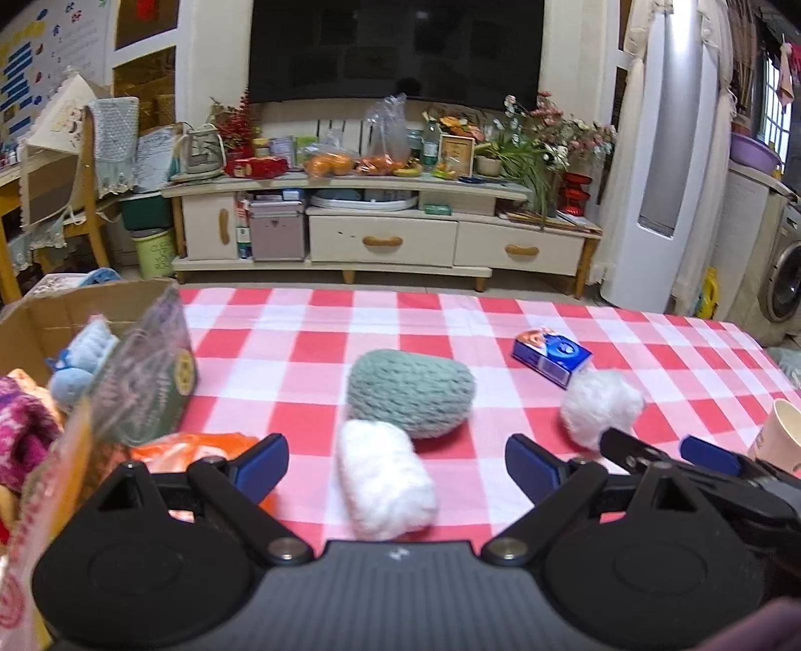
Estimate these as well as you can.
What's the overall length of the green knitted ball seen at [424, 394] (centimeters)?
Answer: 8.7cm
Does the green knitted ball seen at [424, 394] measure less than 8cm from side to side?
Answer: yes
What distance separates the white fluffy roll seen at [390, 494] from the camera (centimeters)?
Answer: 18.5cm
